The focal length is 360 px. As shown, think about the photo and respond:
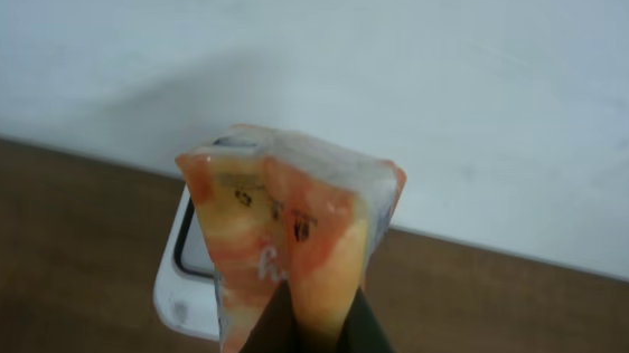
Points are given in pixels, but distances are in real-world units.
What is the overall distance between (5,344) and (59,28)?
0.247 meters

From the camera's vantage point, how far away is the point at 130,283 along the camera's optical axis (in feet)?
1.037

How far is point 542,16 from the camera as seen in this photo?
18.9 centimetres

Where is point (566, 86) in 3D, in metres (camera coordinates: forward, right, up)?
(0.216, 0.152, 0.054)

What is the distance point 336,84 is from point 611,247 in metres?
0.290

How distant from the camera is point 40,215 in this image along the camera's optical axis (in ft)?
1.154

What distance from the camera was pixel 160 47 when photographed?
0.856 feet

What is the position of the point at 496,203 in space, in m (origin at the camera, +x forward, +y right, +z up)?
(0.311, 0.156, -0.023)

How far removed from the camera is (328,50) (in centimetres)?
23.3

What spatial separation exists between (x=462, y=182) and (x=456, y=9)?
149 mm

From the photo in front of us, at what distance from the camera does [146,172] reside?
1.284 feet

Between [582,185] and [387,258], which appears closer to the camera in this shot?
[582,185]

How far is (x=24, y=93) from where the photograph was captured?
34.0 cm

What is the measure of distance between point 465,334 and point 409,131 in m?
0.179

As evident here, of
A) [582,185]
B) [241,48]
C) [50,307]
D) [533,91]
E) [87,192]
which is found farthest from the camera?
[87,192]

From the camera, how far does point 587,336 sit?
0.309 meters

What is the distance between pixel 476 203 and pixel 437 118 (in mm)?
105

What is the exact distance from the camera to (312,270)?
0.245ft

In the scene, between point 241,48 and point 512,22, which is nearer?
point 512,22

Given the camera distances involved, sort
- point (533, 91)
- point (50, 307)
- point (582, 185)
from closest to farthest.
point (533, 91)
point (582, 185)
point (50, 307)

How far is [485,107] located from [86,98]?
0.332 meters

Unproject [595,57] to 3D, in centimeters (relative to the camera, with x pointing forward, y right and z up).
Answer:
(20.0, 15.8, 6.7)

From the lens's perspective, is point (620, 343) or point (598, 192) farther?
point (620, 343)
